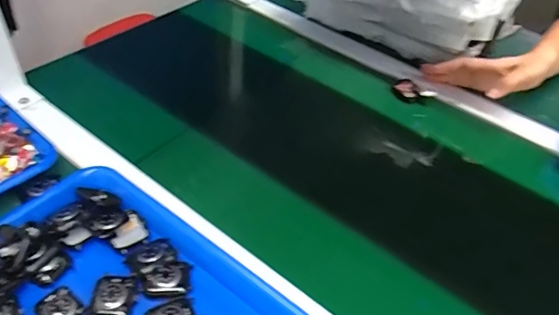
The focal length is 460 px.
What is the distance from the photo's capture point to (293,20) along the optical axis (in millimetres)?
818

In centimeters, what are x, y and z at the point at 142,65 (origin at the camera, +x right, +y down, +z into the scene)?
(-23.6, -15.9, 80.3)

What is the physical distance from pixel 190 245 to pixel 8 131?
0.827 ft

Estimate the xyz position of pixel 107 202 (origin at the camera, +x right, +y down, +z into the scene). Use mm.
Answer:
(-173, 45, 465)

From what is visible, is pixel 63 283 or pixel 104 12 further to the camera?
pixel 104 12

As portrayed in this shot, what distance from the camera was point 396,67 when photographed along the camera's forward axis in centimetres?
76.6

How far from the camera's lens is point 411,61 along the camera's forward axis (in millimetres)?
745

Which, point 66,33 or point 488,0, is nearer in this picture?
point 488,0

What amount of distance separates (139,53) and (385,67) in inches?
16.33

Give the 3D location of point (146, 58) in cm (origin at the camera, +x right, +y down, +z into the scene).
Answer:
(-22.9, -17.1, 80.1)

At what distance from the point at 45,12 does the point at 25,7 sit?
6.7cm

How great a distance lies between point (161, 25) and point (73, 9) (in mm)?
665

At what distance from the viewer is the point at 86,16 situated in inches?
53.45

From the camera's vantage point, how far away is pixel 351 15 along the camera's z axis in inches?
29.32

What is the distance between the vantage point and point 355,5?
0.726 metres

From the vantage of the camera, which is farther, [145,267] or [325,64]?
[325,64]

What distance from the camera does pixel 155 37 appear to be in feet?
2.605

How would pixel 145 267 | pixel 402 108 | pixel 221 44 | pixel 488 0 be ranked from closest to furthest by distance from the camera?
pixel 145 267, pixel 488 0, pixel 402 108, pixel 221 44

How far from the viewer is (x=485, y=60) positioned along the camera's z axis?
0.630 meters

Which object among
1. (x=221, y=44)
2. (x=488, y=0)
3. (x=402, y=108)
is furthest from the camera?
(x=221, y=44)

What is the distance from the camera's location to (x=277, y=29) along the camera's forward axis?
2.770 ft

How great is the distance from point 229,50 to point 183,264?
0.541 meters

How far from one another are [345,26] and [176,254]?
0.499 metres
